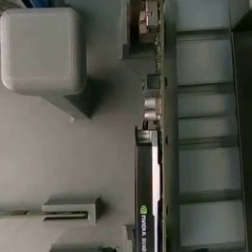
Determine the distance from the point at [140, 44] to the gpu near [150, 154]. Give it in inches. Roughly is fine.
I get 4 in.
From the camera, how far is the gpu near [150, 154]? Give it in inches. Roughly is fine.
The camera is 8 in from the gpu near [150, 154].
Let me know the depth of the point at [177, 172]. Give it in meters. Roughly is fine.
I'd estimate 0.27 m.
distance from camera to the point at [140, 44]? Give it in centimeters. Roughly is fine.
About 27 cm from the camera.
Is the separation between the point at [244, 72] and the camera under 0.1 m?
no
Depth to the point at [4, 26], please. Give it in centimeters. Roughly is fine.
Somewhere near 13 cm.
